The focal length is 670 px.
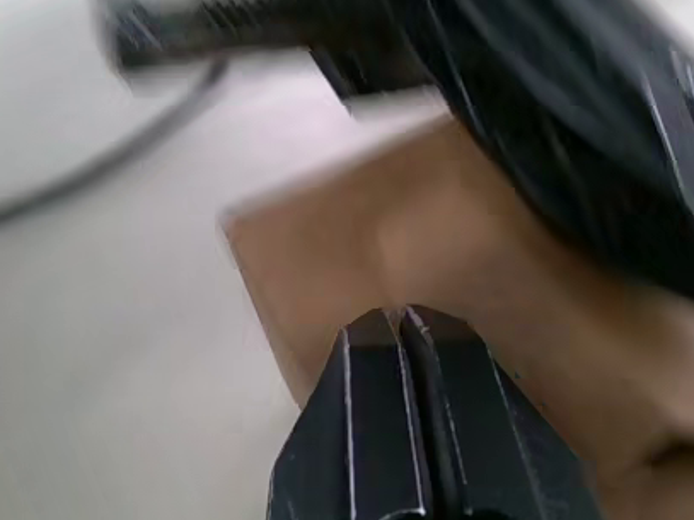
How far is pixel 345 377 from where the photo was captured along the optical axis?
0.239 ft

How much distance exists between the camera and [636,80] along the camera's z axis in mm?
84

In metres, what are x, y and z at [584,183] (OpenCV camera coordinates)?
(0.031, -0.010, 0.088)

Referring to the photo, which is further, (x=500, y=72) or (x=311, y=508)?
(x=500, y=72)

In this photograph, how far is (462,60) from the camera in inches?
3.74

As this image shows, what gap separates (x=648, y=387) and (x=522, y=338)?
18 mm

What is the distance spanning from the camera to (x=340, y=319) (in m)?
0.113

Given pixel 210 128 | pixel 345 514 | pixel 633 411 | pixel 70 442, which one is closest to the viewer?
pixel 345 514

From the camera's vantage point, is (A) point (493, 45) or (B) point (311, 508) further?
(A) point (493, 45)

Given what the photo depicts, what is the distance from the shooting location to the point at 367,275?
0.375ft

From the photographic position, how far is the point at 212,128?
9.13 inches

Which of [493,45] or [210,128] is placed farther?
[210,128]

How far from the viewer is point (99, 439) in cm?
16.8

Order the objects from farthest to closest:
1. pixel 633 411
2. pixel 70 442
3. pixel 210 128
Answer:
pixel 210 128 → pixel 70 442 → pixel 633 411

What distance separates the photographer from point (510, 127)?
0.303 ft

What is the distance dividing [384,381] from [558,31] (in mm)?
52

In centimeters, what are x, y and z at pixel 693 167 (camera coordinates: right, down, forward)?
(4.2, -1.1, 8.2)

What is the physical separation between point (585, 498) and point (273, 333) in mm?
66

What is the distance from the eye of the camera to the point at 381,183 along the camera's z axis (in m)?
0.122

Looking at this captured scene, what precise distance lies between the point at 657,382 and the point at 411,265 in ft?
0.136

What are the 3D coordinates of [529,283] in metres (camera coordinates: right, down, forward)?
(0.028, 0.004, 0.101)

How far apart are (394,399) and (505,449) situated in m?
0.013

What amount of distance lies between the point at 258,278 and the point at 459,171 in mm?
40
